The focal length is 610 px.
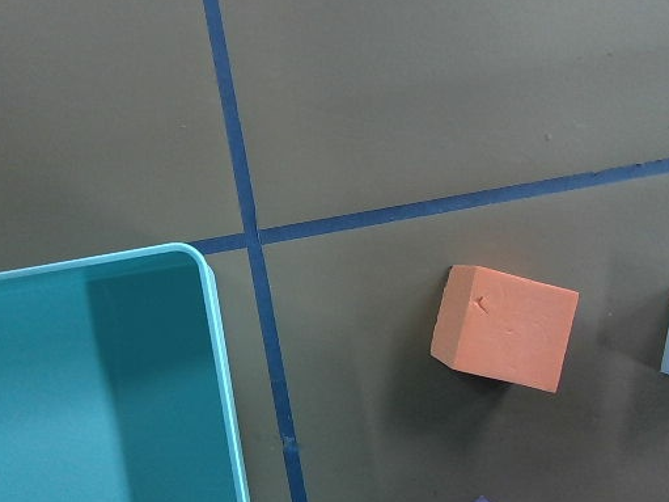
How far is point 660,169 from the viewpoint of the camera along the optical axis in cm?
42.1

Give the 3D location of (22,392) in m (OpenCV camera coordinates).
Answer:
(-0.196, 0.089, 0.380)

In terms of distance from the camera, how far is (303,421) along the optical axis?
39.7 cm

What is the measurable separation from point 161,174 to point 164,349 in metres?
0.112

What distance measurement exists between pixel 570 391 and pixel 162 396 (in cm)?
26.9

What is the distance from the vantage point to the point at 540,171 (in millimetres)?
413

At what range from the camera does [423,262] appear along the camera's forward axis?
40.5 centimetres

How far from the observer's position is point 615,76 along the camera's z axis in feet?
1.372

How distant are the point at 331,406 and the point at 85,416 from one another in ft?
0.513

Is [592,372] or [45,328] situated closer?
[45,328]

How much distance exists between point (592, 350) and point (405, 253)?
0.144 metres

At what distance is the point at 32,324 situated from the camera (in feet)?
1.250

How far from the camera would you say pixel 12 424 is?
1.243 feet

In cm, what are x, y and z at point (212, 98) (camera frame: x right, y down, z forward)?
(-7.9, -9.9, 39.3)

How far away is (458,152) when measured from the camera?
0.408m

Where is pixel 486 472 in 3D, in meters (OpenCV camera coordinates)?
(0.101, 0.147, 0.408)

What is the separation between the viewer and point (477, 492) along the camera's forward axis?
408mm

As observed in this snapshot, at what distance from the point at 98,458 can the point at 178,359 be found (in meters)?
0.079

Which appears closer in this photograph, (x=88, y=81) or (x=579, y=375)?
(x=88, y=81)

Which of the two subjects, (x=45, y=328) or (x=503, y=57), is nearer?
(x=45, y=328)

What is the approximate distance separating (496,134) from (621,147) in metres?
0.087
